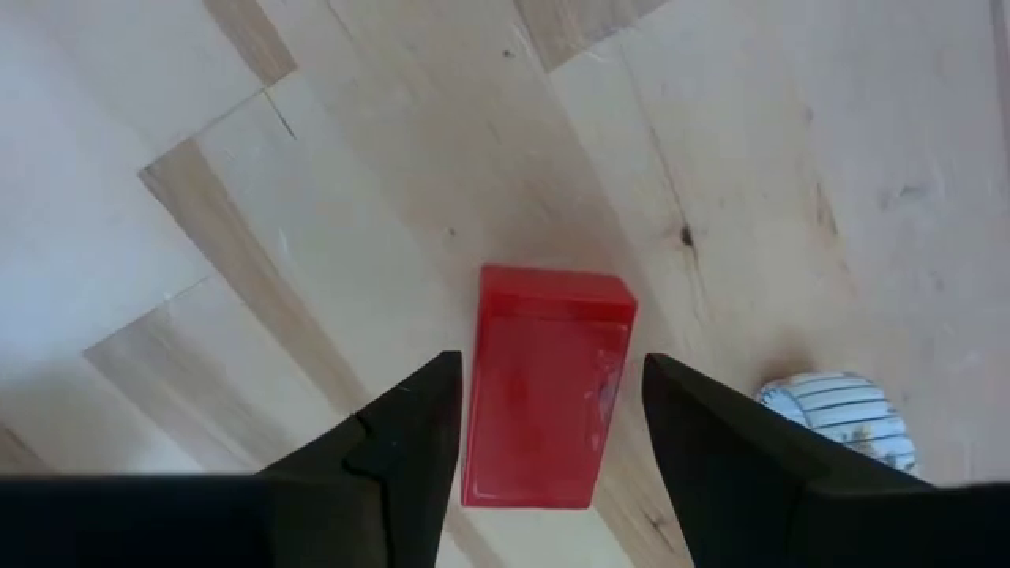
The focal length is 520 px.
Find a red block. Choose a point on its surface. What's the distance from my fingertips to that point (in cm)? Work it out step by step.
Where the fingertips would meet: at (556, 375), depth: about 10.9 cm
Red block: at (556, 317), depth: about 11.2 cm
Forward = object depth - fingertip depth = 11.2 - 10.9 = 0.3 cm
Right of the fingertips: about 0.0 cm
Down from the fingertips: about -1.2 cm
Distance = sqrt(forward^2 + right^2 + down^2) = sqrt(0.3^2 + 0.0^2 + (-1.2)^2) = 1.2 cm
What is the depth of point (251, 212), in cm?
11.5
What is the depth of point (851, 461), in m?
0.063
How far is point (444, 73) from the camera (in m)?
0.106
